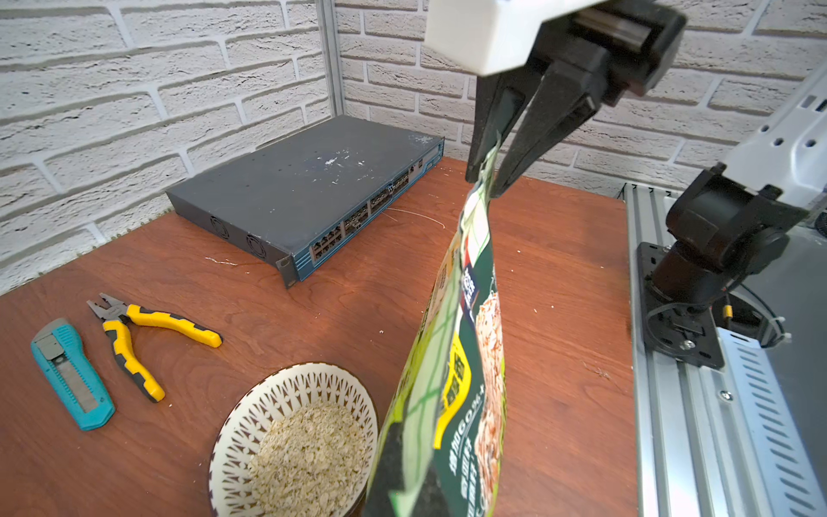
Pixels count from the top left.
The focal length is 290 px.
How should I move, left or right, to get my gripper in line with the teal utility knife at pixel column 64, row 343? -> Left.
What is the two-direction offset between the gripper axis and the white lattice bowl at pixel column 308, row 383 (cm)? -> 8.7 centimeters left, 11.2 centimeters down.
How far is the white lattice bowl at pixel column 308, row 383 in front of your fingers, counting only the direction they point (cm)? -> About 12.2 centimeters.
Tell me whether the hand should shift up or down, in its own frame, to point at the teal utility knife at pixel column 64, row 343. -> Down.
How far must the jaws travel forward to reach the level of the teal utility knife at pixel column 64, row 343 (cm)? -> About 17.4 centimeters.
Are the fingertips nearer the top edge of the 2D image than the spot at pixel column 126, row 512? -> Yes.
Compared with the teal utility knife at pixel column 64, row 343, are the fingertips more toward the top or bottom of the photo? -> Bottom.
